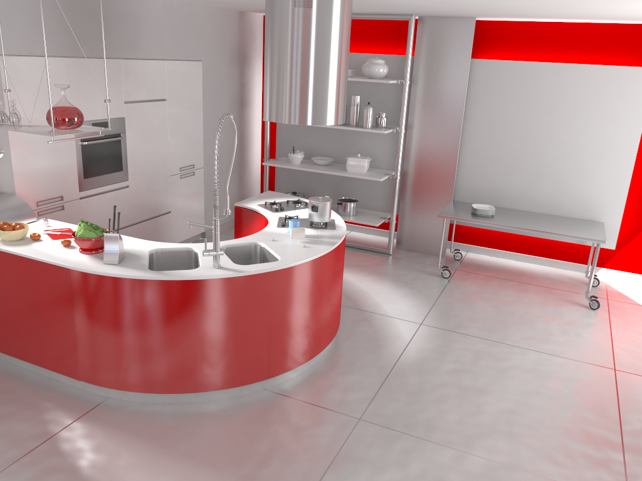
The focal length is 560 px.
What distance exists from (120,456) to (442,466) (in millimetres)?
1781

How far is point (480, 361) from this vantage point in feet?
13.9

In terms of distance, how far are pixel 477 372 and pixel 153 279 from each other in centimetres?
239

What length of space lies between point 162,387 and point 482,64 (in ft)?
14.8

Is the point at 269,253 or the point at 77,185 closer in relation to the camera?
the point at 269,253

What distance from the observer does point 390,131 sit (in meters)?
5.98

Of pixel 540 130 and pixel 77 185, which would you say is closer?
pixel 77 185

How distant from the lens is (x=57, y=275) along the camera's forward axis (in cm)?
337

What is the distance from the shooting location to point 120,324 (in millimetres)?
3317

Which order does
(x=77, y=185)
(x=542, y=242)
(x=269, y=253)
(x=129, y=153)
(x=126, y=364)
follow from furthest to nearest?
(x=542, y=242), (x=129, y=153), (x=77, y=185), (x=269, y=253), (x=126, y=364)

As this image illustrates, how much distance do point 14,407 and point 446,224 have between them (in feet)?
15.0

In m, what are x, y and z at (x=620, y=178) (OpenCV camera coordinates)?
(2.99, -0.62, 5.55)

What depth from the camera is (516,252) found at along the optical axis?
6.46 m

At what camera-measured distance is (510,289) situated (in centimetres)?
564

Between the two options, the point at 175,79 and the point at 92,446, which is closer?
the point at 92,446

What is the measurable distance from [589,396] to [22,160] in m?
4.48

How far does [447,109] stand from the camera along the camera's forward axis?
599 cm

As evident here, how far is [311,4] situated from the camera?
3.83 meters

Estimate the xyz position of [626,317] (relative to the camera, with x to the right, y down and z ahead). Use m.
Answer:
(2.81, 0.71, 5.11)

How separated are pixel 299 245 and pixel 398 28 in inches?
143

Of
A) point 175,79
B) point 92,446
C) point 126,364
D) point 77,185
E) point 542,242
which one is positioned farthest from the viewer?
point 542,242

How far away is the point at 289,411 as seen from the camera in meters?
3.50

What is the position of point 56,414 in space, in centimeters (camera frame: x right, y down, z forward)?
(-159, 105, 335)
